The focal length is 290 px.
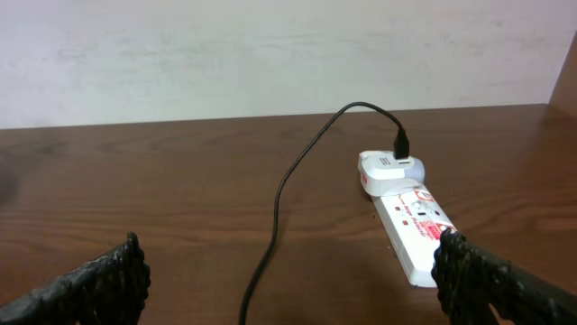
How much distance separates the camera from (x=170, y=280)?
28.1 cm

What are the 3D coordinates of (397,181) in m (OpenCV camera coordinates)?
(0.123, 0.022, 0.324)

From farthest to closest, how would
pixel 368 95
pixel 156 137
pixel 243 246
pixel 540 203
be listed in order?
1. pixel 368 95
2. pixel 156 137
3. pixel 540 203
4. pixel 243 246

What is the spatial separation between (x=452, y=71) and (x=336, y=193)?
392 millimetres

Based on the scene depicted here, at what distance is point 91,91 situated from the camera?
577 mm

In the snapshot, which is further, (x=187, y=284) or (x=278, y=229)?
(x=278, y=229)

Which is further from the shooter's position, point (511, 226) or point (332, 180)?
point (332, 180)

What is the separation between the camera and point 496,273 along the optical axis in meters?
0.070

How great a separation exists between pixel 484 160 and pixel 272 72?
1.276 feet

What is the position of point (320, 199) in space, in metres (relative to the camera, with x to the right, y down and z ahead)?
(0.044, 0.050, 0.376)

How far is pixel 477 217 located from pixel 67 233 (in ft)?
1.580

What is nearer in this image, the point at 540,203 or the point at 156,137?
the point at 540,203

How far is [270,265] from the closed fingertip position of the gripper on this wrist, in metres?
0.208

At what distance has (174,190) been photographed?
0.406 meters

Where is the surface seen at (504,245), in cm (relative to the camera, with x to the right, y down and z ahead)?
(22.5, 8.6, 29.8)

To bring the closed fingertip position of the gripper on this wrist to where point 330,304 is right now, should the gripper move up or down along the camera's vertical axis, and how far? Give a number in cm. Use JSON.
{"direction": "down", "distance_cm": 9.0}

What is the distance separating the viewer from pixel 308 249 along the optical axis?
306 millimetres

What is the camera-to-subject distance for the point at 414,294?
0.256 m

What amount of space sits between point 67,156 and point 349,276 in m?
0.516

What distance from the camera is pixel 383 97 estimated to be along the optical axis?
1.966ft

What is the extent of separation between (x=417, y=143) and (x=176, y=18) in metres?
0.472

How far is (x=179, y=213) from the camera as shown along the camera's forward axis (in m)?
0.364

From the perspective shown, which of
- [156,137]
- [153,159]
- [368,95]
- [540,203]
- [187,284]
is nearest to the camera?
[187,284]

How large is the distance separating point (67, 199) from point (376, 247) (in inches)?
16.15

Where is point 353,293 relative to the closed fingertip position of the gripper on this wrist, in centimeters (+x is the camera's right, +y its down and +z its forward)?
(6.1, 8.3, 16.5)

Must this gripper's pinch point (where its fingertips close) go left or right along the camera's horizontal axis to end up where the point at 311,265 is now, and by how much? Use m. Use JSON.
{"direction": "right", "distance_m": 0.025}

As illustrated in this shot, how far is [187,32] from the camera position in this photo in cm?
52.7
